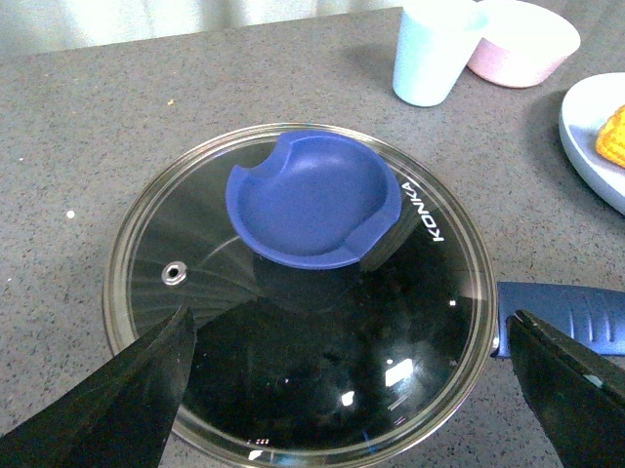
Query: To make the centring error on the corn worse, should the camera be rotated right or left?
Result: Left
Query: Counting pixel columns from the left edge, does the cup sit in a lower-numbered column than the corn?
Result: Yes
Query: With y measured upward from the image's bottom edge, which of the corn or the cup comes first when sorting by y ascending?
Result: The corn
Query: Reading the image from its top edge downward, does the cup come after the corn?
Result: No
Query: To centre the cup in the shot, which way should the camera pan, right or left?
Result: Right
